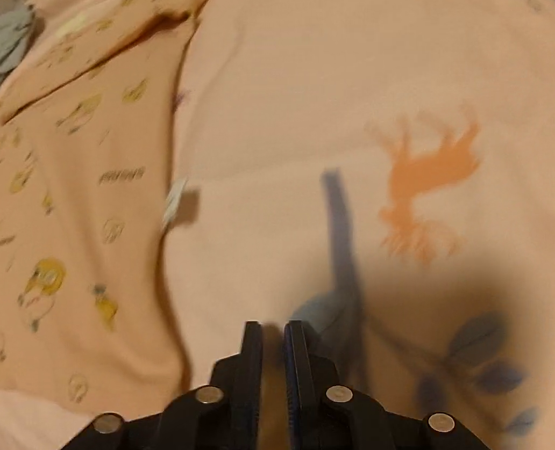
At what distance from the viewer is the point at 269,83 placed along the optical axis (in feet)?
0.695

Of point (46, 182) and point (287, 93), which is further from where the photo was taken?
point (46, 182)

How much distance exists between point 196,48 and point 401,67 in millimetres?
177

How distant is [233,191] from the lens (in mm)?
183

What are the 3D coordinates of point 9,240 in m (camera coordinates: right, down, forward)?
(-0.246, 0.009, 0.229)

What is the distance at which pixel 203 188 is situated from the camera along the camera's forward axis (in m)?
0.190

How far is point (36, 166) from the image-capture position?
26.3cm

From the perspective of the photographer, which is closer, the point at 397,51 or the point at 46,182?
the point at 397,51

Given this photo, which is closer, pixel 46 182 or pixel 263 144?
pixel 263 144

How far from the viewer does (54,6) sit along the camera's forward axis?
460 mm

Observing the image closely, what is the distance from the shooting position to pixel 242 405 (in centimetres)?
8.4

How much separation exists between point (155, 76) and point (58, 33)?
0.474m

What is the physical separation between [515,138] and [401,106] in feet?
0.232

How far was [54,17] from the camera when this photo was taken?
1.561 feet

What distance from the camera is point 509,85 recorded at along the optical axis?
6.35 inches

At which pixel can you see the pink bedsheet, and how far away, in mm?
[384,66], 191 mm

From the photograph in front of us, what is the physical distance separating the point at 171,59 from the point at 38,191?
0.171 metres

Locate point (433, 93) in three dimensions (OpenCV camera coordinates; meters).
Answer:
(0.094, -0.081, 0.174)
